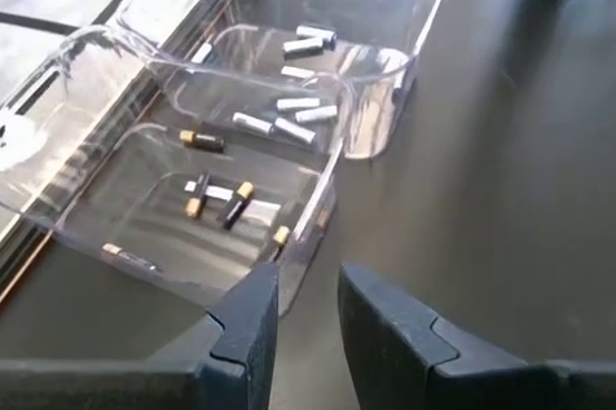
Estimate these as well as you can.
Going to the dark battery @ (196,202) and then back again, does the gripper move leftward first, in the camera's view?
Answer: yes
Is the black-and-copper battery @ (233,208) in the direction the gripper goes when it moves left in the camera image?
Answer: yes
